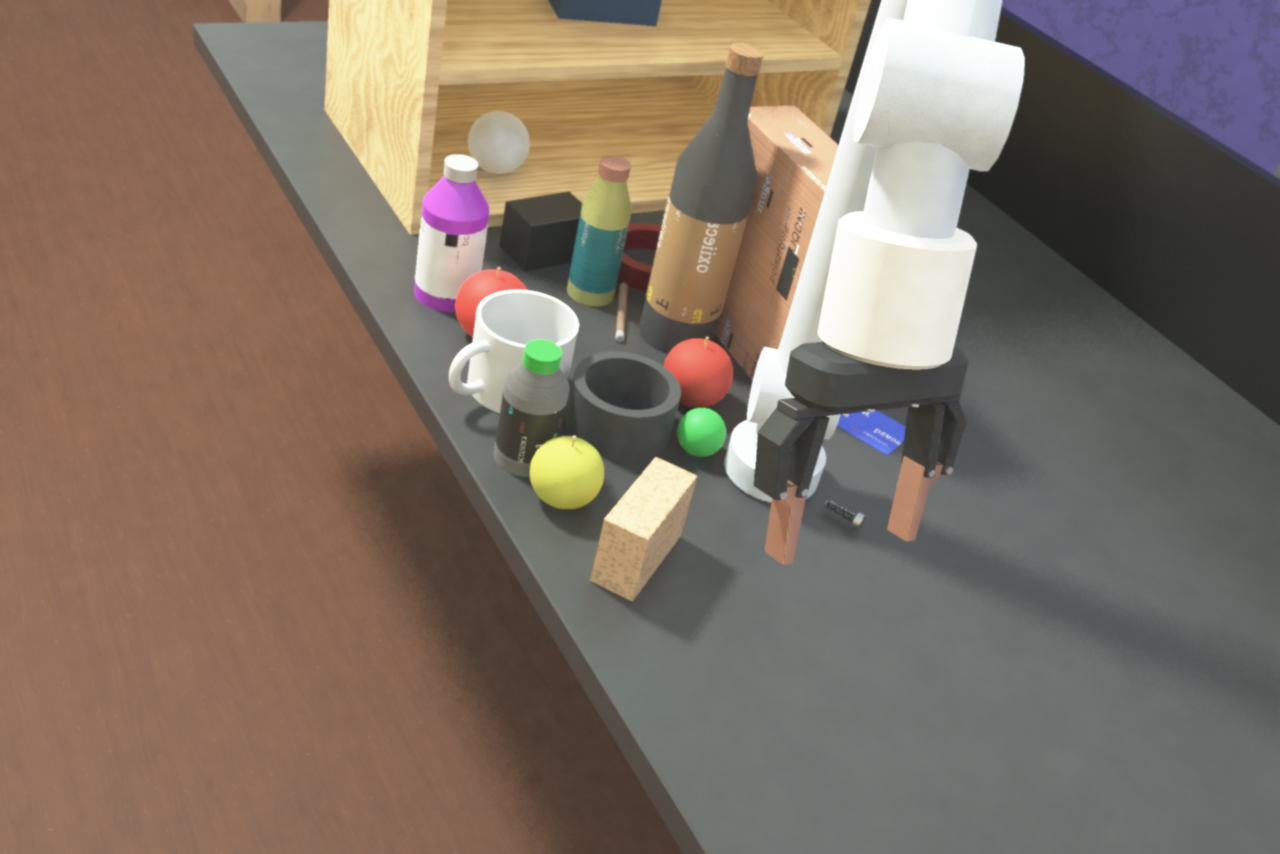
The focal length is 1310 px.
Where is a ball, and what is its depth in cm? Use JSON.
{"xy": [498, 142], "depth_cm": 142.9}
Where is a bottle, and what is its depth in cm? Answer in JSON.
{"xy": [601, 234], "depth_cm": 127.5}
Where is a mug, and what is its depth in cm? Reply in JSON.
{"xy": [514, 325], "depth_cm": 120.3}
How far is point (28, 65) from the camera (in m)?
3.06
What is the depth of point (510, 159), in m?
1.44
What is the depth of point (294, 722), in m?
1.75
